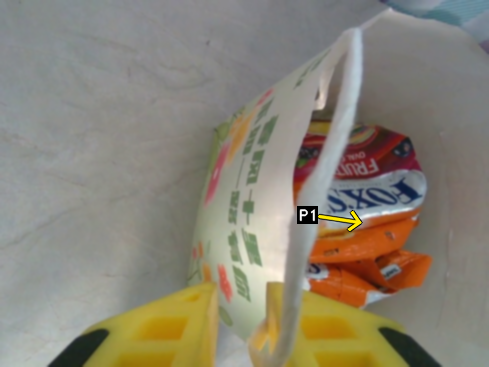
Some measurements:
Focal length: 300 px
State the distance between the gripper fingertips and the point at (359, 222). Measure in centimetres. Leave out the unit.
11.2
